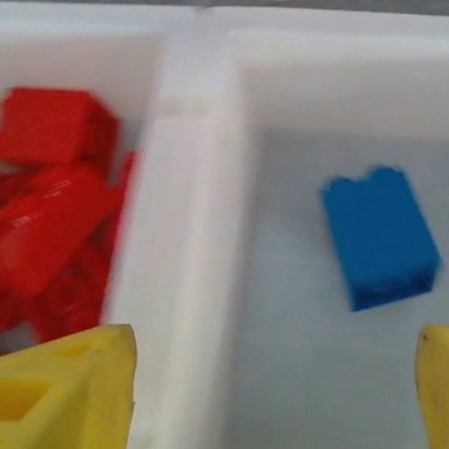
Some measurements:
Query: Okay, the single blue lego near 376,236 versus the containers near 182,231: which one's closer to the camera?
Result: It looks like the containers is nearer.
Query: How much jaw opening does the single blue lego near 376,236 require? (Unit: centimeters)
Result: That'd be about 3.3cm.
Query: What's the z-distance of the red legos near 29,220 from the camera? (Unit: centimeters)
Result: The depth is 17.8cm.
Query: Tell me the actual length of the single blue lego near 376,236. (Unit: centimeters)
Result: About 4.9cm, I think.
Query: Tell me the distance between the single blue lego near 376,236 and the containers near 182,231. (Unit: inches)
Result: Somewhere around 2.8in.
